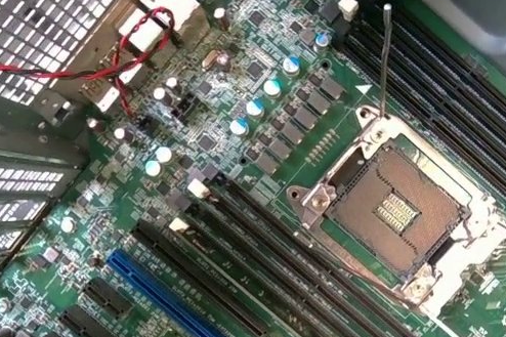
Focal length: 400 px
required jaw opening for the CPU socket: 8.7 cm
